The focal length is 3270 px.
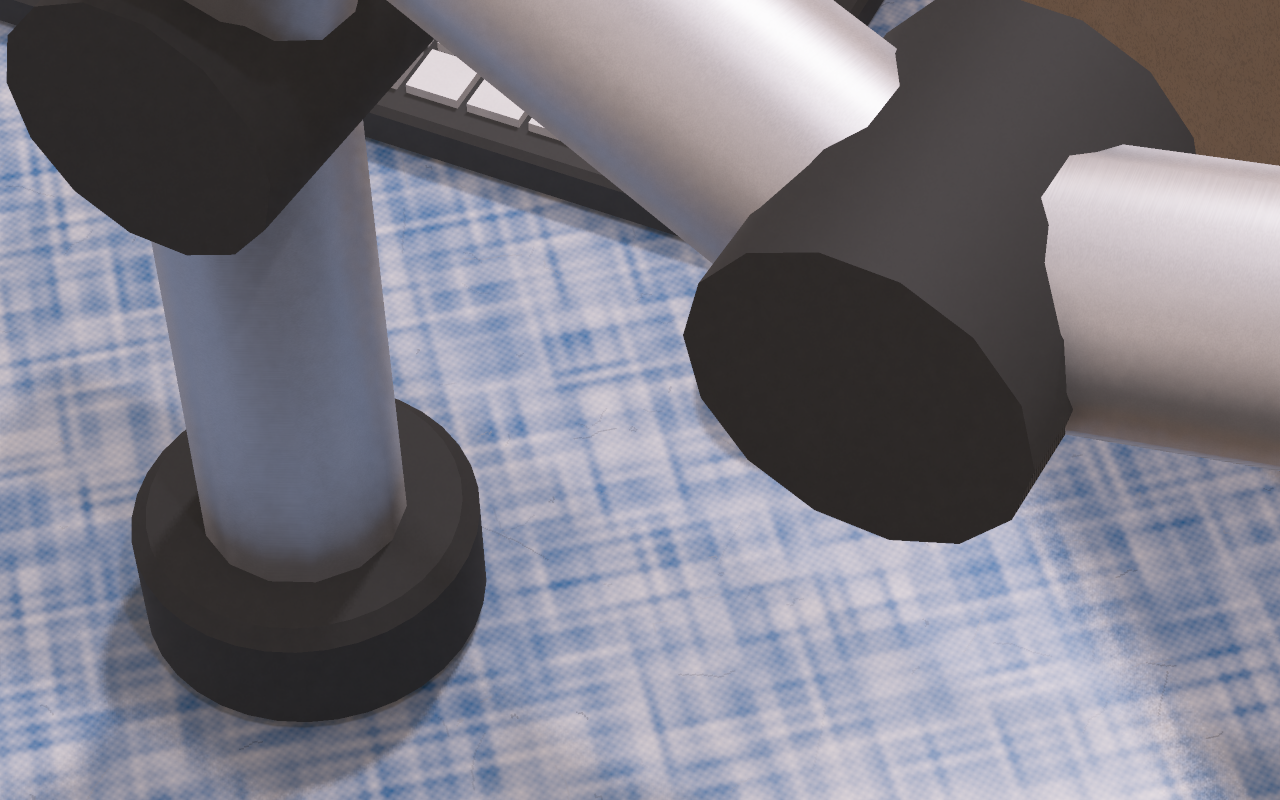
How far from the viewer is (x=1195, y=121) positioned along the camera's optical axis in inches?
32.15

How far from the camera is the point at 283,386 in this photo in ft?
2.344

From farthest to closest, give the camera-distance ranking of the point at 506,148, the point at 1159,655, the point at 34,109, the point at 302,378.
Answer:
1. the point at 506,148
2. the point at 1159,655
3. the point at 302,378
4. the point at 34,109

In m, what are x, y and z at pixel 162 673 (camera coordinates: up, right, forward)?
(-0.066, -0.116, 0.792)

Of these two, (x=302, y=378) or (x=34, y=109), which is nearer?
(x=34, y=109)

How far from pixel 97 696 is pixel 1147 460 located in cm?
26.9

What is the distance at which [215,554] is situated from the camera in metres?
0.772

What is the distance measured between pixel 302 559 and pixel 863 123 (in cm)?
26.3

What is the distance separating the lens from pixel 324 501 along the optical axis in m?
0.746

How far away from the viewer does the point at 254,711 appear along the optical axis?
0.777m

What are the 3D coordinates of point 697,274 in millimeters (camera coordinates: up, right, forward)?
(34, 15, 878)

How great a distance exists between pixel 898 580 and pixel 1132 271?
0.977 feet

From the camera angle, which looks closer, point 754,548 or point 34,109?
point 34,109

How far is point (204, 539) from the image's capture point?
0.775 meters

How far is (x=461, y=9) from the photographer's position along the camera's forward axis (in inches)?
22.31

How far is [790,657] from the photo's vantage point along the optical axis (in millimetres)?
792

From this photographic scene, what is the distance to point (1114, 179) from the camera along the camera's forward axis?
1.727 ft

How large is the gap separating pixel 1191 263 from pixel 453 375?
1.206 ft

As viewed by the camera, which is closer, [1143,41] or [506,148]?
[1143,41]

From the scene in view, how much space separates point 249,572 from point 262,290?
3.91 inches

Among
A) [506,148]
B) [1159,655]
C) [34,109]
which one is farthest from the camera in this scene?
[506,148]

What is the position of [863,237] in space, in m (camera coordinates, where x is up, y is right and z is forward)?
(0.026, 0.035, 0.514)

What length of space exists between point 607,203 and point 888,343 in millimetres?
376
